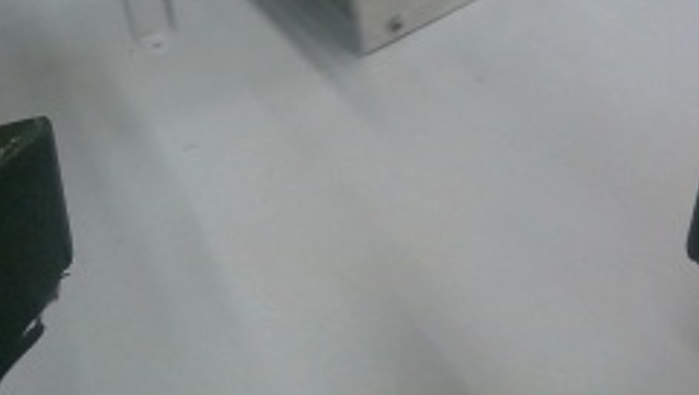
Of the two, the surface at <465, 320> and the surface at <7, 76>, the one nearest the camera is the surface at <465, 320>.
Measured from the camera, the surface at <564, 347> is eighteen centimetres away.
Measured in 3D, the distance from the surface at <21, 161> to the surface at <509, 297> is fourteen centimetres.
